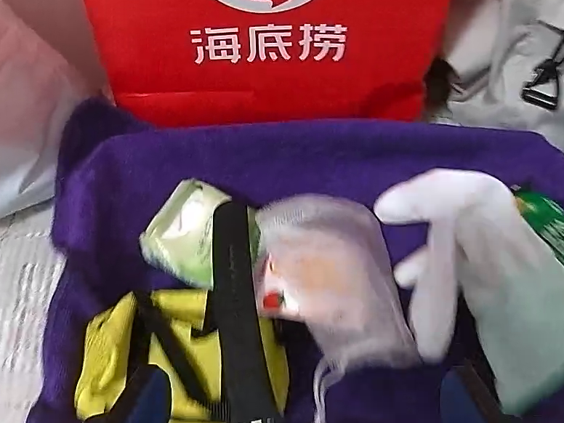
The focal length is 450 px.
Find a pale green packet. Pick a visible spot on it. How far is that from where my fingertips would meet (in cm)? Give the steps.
Where the fingertips would meet: pixel (305, 371), depth: about 13.1 cm
Pale green packet: pixel (187, 231), depth: about 25.3 cm
Forward = object depth - fingertip depth = 25.3 - 13.1 = 12.2 cm
Right of the fingertips: about -6.9 cm
Down from the fingertips: about -4.9 cm
Distance = sqrt(forward^2 + right^2 + down^2) = sqrt(12.2^2 + (-6.9)^2 + (-4.9)^2) = 14.8 cm
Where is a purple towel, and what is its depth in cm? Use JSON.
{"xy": [314, 166], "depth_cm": 30.5}
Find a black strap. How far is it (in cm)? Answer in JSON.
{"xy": [241, 304], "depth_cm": 21.9}
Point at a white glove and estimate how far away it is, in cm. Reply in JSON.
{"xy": [445, 246], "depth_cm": 21.7}
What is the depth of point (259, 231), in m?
0.24
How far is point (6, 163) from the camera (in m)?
0.24
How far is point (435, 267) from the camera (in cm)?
21.7
